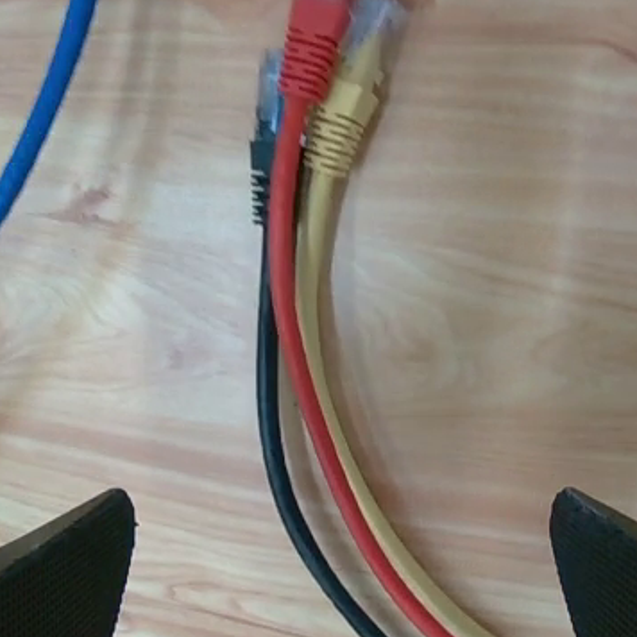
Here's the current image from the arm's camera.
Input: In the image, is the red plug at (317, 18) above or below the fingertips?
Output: The red plug at (317, 18) appears above the fingertips in the image.
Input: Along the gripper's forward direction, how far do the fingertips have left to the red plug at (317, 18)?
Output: 9.7 cm ahead.
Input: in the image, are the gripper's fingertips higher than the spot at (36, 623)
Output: Yes.
